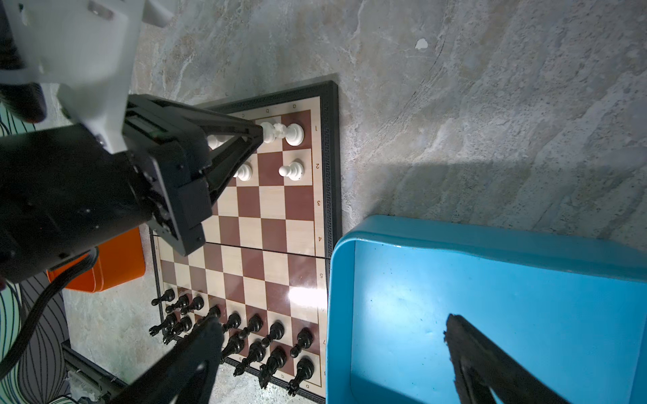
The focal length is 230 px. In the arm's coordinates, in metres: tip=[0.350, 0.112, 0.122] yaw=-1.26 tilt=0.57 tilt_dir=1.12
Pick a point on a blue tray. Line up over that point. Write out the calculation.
Blue tray: at (412, 271)
Where the gripper would land: (385, 250)
Error right in the picture ≈ 0.022 m
Error up in the picture ≈ -0.014 m
Picture right, in the arm's axes = (cos(yaw), sin(yaw)) = (cos(-1.26), sin(-1.26)) = (0.306, -0.952)
Picture up, in the arm's axes = (-sin(yaw), cos(yaw)) = (0.952, 0.306)
Move = error right × picture right + error up × picture up = 0.022 × (0.306, -0.952) + (-0.014) × (0.952, 0.306) = (-0.007, -0.025) m
Target = tip + move = (0.350, 0.112) + (-0.007, -0.025) = (0.343, 0.087) m
Length of the move = √((-0.007)² + (-0.025)²) = 0.026 m
Lined up to begin with (within 0.02 m)? 0.026 ≥ 0.02, so no
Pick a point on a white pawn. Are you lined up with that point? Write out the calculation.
White pawn: at (293, 171)
Where the gripper would land: (385, 250)
Error right in the picture ≈ -0.077 m
Error up in the picture ≈ 0.064 m
Picture right, in the arm's axes = (cos(yaw), sin(yaw)) = (cos(-1.26), sin(-1.26)) = (0.306, -0.952)
Picture up, in the arm's axes = (-sin(yaw), cos(yaw)) = (0.952, 0.306)
Move = error right × picture right + error up × picture up = -0.077 × (0.306, -0.952) + 0.064 × (0.952, 0.306) = (0.037, 0.093) m
Target = tip + move = (0.350, 0.112) + (0.037, 0.093) = (0.387, 0.205) m
Length of the move = √(0.037² + 0.093²) = 0.100 m
Lined up (within 0.02 m)? 0.100 ≥ 0.02, so no
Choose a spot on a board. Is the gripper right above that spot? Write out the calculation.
Board: at (259, 270)
Where the gripper would land: (385, 250)
Error right in the picture ≈ -0.131 m
Error up in the picture ≈ -0.032 m
Picture right, in the arm's axes = (cos(yaw), sin(yaw)) = (cos(-1.26), sin(-1.26)) = (0.306, -0.952)
Picture up, in the arm's axes = (-sin(yaw), cos(yaw)) = (0.952, 0.306)
Move = error right × picture right + error up × picture up = -0.131 × (0.306, -0.952) + (-0.032) × (0.952, 0.306) = (-0.071, 0.115) m
Target = tip + move = (0.350, 0.112) + (-0.071, 0.115) = (0.279, 0.227) m
Length of the move = √((-0.071)² + 0.115²) = 0.135 m
Lined up (within 0.02 m)? 0.135 ≥ 0.02, so no
